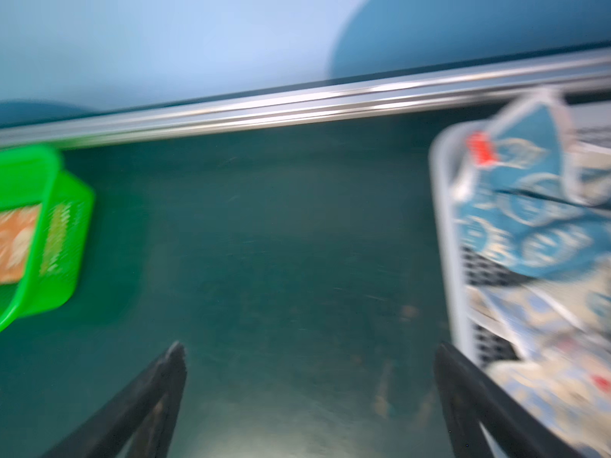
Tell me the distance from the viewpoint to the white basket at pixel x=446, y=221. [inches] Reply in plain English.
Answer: The distance from the camera to the white basket at pixel x=446, y=221 is 9.7in.
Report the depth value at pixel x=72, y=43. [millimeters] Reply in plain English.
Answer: Measured from the camera, pixel x=72, y=43 is 327mm away.
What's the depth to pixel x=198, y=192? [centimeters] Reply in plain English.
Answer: The distance between the lens and pixel x=198, y=192 is 43.2cm.
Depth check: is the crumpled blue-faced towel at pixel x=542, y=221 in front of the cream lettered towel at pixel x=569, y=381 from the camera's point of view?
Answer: No
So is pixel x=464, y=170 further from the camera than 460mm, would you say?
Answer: No
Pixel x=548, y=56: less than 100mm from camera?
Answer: No
